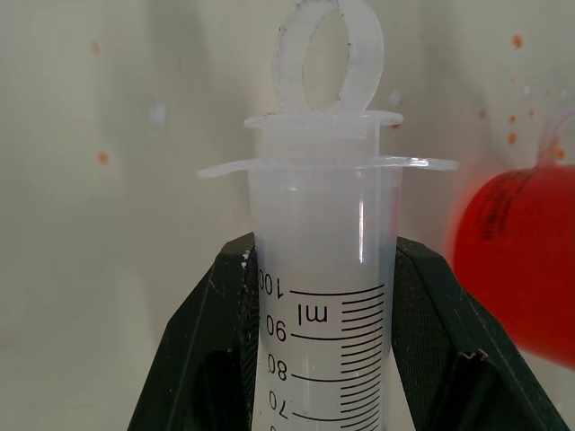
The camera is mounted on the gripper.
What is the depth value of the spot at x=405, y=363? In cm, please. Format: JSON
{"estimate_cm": 8.3}
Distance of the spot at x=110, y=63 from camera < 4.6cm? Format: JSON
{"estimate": false}
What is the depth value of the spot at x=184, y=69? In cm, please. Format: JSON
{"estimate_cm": 11.5}
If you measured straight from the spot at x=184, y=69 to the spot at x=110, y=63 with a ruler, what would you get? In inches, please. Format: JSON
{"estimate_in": 0.9}
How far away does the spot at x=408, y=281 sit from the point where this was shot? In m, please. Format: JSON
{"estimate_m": 0.081}
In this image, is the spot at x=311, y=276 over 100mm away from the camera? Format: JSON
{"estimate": false}
